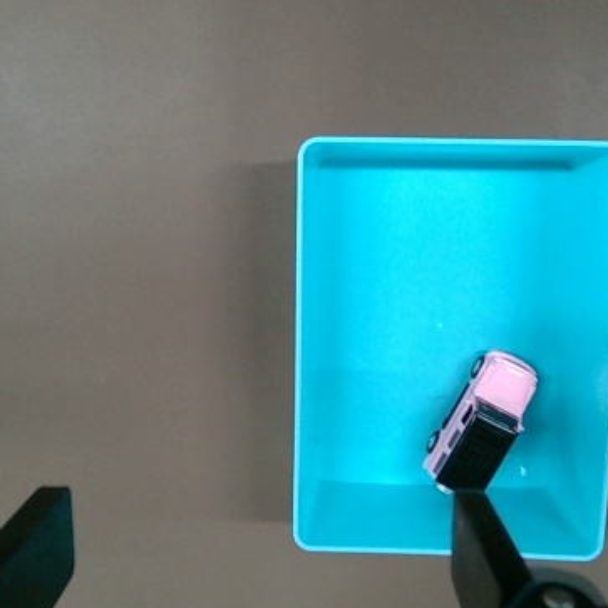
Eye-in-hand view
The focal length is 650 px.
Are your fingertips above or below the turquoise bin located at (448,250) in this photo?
below
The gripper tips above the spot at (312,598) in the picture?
yes
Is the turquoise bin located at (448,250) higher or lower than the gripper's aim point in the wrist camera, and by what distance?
3 centimetres up
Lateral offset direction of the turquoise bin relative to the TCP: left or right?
right
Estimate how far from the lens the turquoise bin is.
57 centimetres
